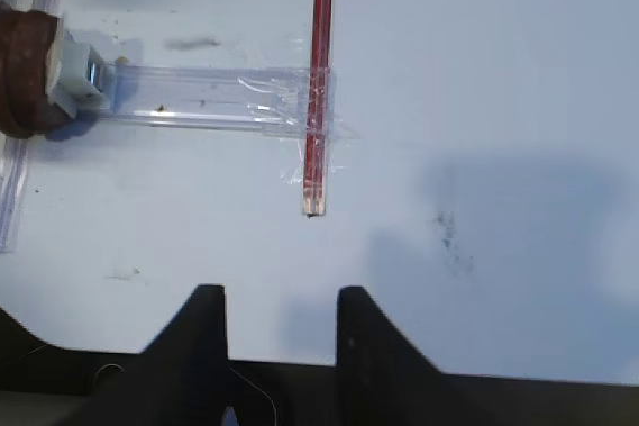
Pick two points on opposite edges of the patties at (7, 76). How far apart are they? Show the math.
True size ~ 6.6 cm
Endpoints: (3, 3), (12, 137)
Size in pixels = sqrt((12 - 3)**2 + (137 - 3)**2) = 134 px
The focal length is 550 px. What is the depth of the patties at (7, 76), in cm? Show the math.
Distance from the camera = focal length * true size / size in pixels = 550 * 6.6 / 134 = 27.1 cm
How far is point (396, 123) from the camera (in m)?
0.307
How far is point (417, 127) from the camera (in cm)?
30.6
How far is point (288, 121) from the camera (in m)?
0.309
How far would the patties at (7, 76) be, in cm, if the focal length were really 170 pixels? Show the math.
Distance from the camera = focal length * true size / size in pixels = 170 * 6.6 / 134 = 8.4 cm
